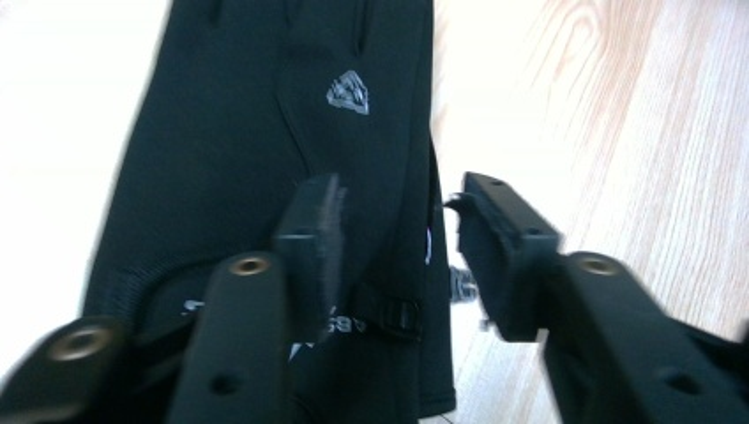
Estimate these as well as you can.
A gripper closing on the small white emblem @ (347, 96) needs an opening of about 0.6 inches.
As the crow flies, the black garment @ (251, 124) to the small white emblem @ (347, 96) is 1.5 inches.
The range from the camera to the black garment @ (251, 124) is 5.7 inches.
